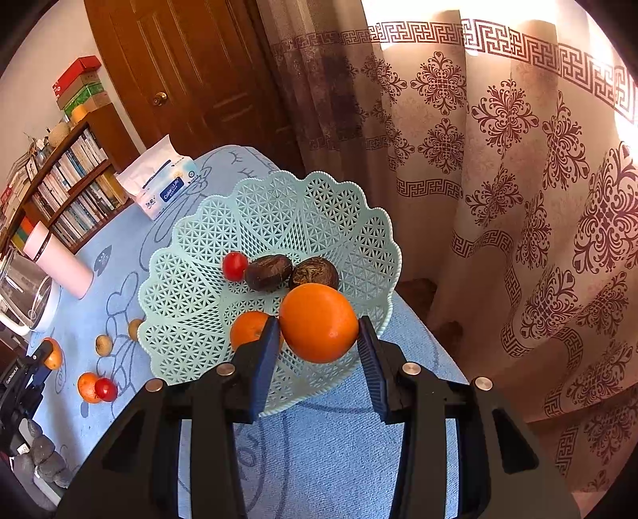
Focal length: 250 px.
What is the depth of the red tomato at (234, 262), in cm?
23.4
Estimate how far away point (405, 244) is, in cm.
74.2
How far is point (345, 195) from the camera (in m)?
0.21
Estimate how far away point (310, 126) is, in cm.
80.9
